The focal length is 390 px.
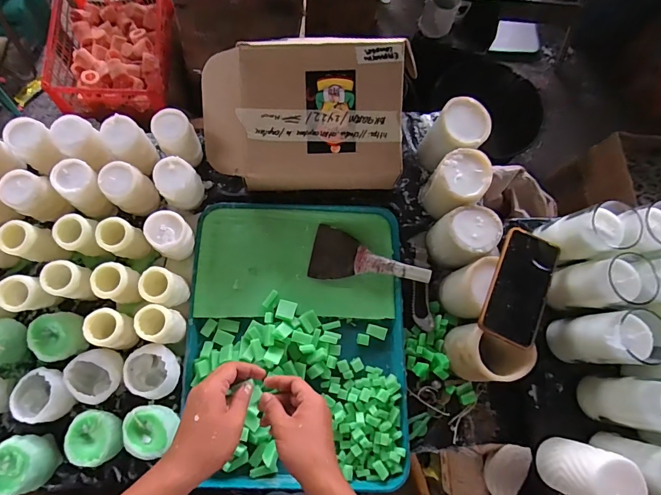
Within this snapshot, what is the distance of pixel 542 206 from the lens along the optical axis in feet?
3.648

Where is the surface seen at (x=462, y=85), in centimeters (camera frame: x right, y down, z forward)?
(41.0, -50.8, 126.5)

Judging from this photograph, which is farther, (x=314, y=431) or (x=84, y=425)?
(x=84, y=425)

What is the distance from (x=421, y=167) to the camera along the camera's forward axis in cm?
72.5

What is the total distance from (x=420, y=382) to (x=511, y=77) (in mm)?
1036

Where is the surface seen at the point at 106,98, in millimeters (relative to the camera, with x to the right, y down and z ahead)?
(-651, -433, 1084)

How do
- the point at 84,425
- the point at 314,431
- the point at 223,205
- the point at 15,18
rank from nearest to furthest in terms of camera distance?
the point at 314,431 < the point at 84,425 < the point at 223,205 < the point at 15,18

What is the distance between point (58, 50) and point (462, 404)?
136.3 cm

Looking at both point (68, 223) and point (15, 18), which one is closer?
point (68, 223)

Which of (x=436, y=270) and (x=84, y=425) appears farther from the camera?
(x=436, y=270)

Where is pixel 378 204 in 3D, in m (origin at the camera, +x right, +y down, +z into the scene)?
(0.083, -0.075, 0.696)

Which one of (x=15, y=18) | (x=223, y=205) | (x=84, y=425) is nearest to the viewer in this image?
(x=84, y=425)

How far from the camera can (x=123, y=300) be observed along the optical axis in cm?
55.9

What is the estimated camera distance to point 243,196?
0.691m

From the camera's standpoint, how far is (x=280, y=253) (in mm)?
656

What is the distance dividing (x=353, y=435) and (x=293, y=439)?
172 mm

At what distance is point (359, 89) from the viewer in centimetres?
60.9

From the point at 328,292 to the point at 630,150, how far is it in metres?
1.116

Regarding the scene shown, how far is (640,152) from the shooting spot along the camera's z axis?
1.224 m

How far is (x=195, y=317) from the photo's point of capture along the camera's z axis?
0.614 m

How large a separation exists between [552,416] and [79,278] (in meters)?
0.720

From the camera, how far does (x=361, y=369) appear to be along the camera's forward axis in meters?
0.627

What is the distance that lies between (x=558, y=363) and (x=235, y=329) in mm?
494
